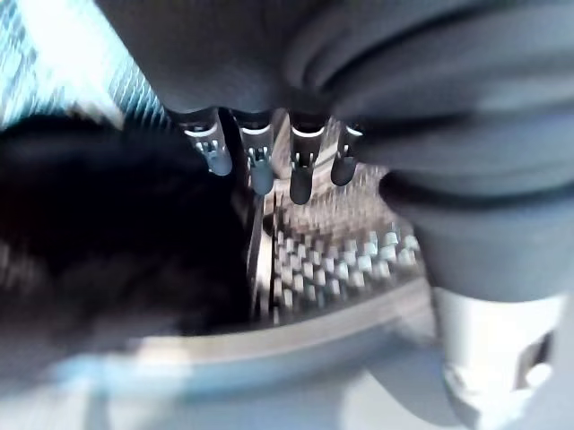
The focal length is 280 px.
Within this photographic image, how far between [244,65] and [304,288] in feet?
0.287

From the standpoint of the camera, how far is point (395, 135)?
0.211ft

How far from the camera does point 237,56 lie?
0.067m

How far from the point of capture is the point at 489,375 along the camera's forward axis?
0.280 feet

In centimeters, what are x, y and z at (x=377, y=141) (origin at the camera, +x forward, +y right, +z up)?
(6.8, 2.0, 2.2)

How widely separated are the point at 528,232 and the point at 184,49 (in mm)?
88

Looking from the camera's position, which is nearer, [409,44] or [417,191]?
[409,44]

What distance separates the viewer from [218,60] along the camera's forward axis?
68 mm

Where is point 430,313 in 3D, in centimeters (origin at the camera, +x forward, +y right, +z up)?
(10.9, 5.3, -3.2)

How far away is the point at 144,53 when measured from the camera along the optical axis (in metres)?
0.068

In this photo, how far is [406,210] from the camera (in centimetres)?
7.6

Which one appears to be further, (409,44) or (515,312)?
(515,312)

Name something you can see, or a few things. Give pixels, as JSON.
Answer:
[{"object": "dark garment", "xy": [117, 233]}, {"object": "perforated metal drum wall", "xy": [332, 252]}]

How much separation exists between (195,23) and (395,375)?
0.128 m

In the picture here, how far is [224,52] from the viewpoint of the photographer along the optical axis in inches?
2.60

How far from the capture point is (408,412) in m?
0.105

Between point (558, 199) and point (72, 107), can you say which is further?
point (72, 107)

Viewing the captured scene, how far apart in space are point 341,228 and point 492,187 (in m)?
0.080
